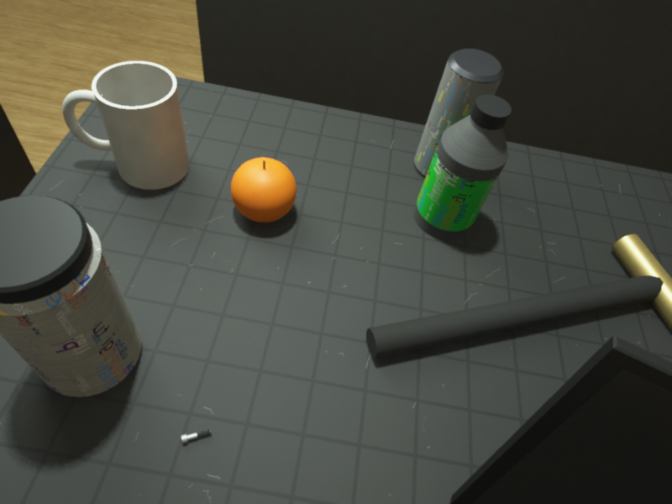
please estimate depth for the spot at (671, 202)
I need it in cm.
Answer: 56.8 cm
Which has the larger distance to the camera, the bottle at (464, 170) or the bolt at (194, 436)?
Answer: the bottle
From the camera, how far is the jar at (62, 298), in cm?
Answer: 25.9 cm
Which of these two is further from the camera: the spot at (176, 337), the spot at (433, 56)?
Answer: the spot at (433, 56)
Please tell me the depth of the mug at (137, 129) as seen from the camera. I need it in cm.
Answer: 42.0 cm
